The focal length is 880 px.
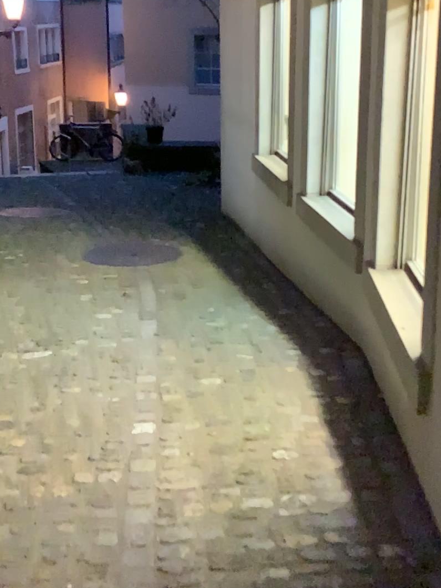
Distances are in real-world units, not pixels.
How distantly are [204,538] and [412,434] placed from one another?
0.77 meters

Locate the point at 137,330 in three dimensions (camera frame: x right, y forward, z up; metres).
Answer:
(-0.41, 4.44, -0.18)

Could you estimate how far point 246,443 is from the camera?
314 centimetres

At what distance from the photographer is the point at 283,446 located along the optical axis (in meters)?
3.10

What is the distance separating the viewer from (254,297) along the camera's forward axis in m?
4.98

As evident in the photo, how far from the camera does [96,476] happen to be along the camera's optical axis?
2.93 meters

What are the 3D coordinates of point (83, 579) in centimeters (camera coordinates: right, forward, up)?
(-35, 236, -72)

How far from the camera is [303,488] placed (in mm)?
2796

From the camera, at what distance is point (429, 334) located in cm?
265

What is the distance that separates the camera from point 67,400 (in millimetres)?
3548

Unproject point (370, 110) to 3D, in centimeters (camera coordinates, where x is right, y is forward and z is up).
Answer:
(67, 382, 82)

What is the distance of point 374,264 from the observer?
12.5 feet

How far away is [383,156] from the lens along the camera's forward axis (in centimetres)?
374
